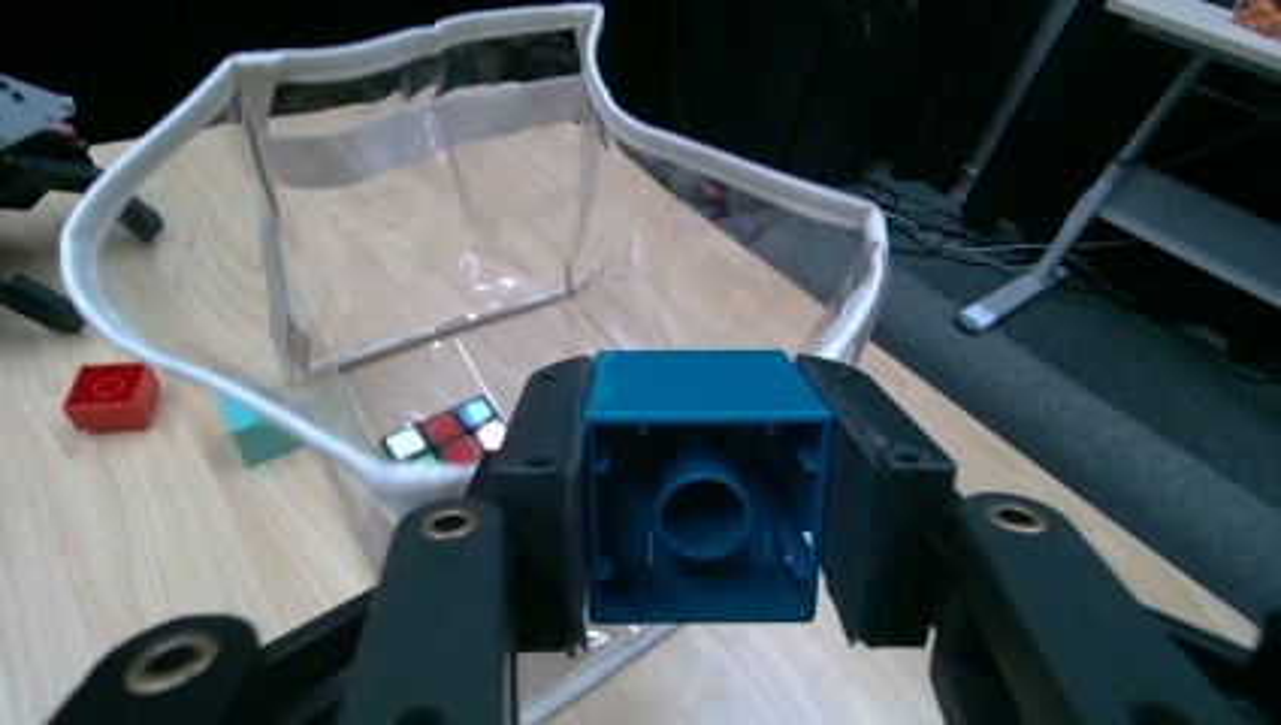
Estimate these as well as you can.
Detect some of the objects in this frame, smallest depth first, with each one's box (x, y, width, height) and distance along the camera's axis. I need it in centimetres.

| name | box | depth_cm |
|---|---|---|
| clear plastic bag | [60, 3, 828, 565] | 31.6 |
| rubik's cube | [381, 396, 124, 69] | 31.8 |
| red toy block | [63, 362, 97, 70] | 34.2 |
| white desk | [958, 0, 323, 332] | 150.4 |

